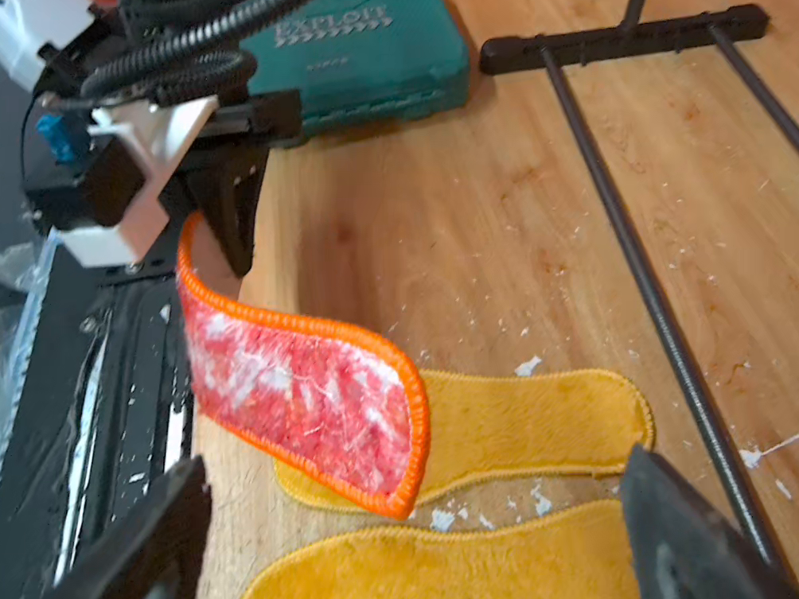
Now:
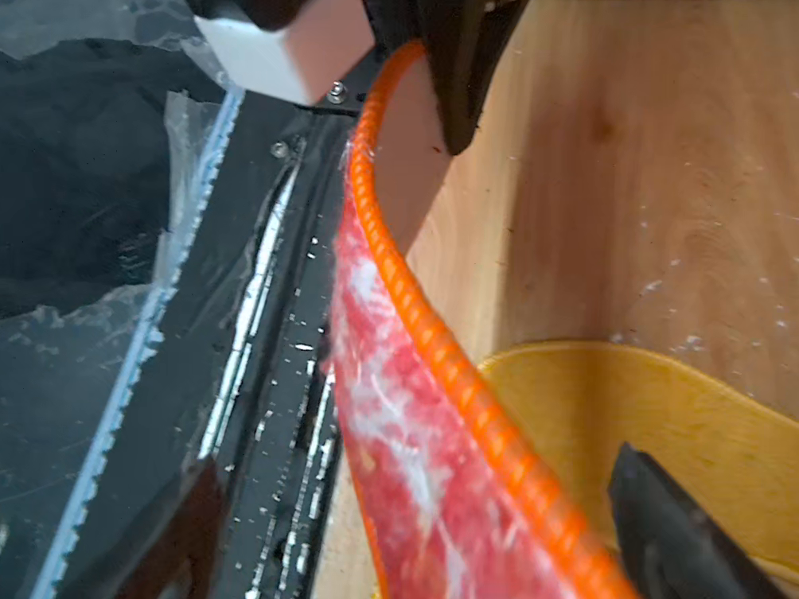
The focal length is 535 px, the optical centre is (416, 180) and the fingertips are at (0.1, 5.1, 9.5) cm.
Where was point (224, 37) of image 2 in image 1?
[80, 239]
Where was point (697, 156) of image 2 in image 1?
[404, 235]
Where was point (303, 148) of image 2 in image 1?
[109, 318]
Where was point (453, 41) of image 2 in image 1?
[218, 207]
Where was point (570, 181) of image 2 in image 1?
[329, 275]
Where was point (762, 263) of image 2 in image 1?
[455, 289]
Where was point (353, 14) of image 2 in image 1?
[154, 207]
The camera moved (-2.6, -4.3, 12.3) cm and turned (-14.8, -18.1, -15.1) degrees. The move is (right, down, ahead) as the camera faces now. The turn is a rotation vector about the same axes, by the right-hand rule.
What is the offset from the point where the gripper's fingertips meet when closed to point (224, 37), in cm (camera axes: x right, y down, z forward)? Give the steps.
Same point in image 1: (80, 239)
Lens distortion: small, but non-square pixels can throw off triangulation
Depth by eye ≈ 11.7 cm
Right of the camera ≈ -4.2 cm
Down from the camera ≈ -2.9 cm
Offset = (right, down, depth) − fingertips = (-4.2, -2.9, 11.7) − (0.1, 5.1, 9.5) = (-4.3, -8.0, 2.2) cm
Between the fingers? no
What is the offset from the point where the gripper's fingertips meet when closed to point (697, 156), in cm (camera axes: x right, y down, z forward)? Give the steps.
Same point in image 1: (404, 235)
Lens distortion: small
Without the rotation = (404, 235) rotated by (14.8, 18.1, 15.1) degrees = (581, 114)
Parallax in x = 581 − 697 = -116 px
Pixels from centre = 581 − 416 = 165 px
Depth = (focal length × move right − pixels from centre × move ahead) ÷ parallax = (535 × (-2.6) − 165 × 12.3) ÷ (-116) = (-1391 − 2029.5) ÷ (-116) = -3420.5 ÷ (-116) = 29.5 cm
Right of the camera = (x − centre x) × depth ÷ focal length = (697 − 416) × 29.5 ÷ 535 = 15.5 cm
Down from the camera = (y − centre y) × depth ÷ focal length = (156 − 180) × 29.5 ÷ 535 = -1.3 cm
Offset = (right, down, depth) − fingertips = (15.5, -1.3, 29.5) − (0.1, 5.1, 9.5) = (15.4, -6.4, 20.0) cm
Between the fingers? no
